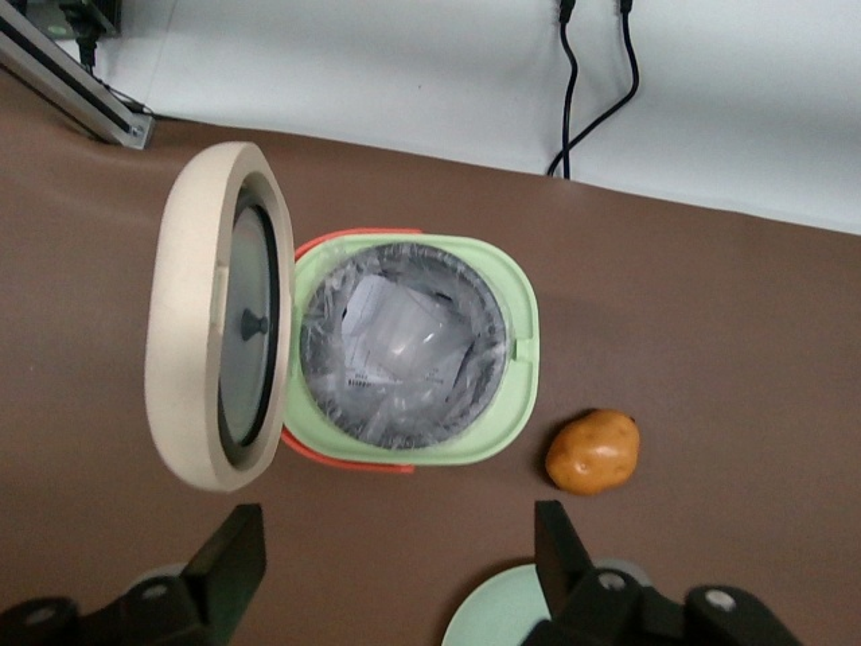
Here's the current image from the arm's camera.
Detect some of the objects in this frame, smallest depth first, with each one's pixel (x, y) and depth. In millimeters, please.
1. clear plastic bag: [404, 345]; 348 mm
2. orange potato: [597, 451]; 462 mm
3. light green plate: [503, 610]; 489 mm

